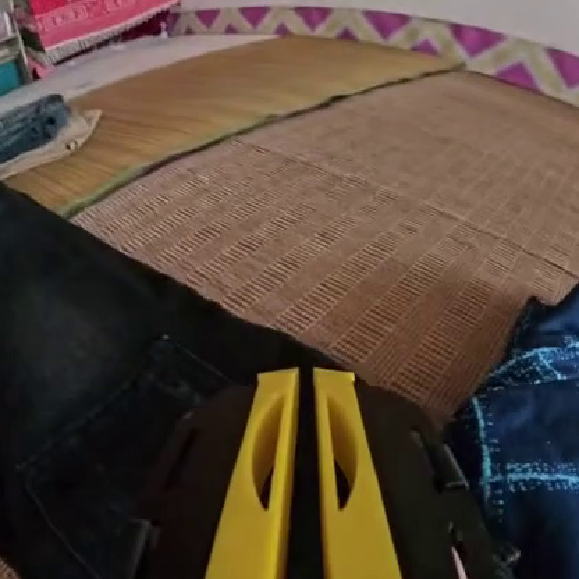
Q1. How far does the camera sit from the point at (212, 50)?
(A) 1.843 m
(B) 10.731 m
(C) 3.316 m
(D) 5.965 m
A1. (A) 1.843 m

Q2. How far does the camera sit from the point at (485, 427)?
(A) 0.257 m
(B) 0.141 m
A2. (A) 0.257 m

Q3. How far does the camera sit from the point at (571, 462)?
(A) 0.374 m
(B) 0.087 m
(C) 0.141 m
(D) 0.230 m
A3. (D) 0.230 m

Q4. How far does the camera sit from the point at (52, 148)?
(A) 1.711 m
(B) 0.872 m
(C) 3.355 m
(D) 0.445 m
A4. (B) 0.872 m

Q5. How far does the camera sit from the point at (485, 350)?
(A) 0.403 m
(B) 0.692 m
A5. (A) 0.403 m

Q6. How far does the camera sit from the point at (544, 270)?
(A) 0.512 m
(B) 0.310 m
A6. (A) 0.512 m

